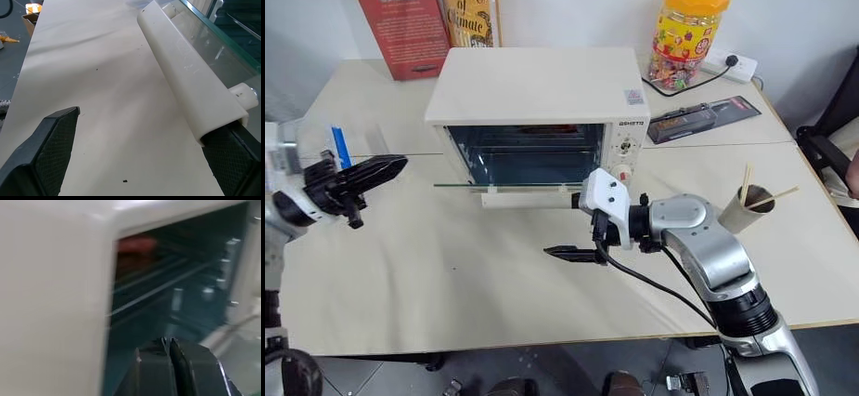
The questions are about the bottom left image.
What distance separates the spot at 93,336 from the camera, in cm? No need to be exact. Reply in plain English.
In this image, the depth of the spot at 93,336 is roughly 15 cm.
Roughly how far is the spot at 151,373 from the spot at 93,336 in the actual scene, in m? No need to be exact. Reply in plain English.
Going straight from the spot at 151,373 to the spot at 93,336 covers 0.08 m.
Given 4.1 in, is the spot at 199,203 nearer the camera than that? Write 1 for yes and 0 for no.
0
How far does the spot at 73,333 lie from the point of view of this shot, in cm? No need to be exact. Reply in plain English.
The range from the camera to the spot at 73,333 is 15 cm.
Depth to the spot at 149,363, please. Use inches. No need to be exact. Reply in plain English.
Seen from the camera, the spot at 149,363 lies at a depth of 3 in.
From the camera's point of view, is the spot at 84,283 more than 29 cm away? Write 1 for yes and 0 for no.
0
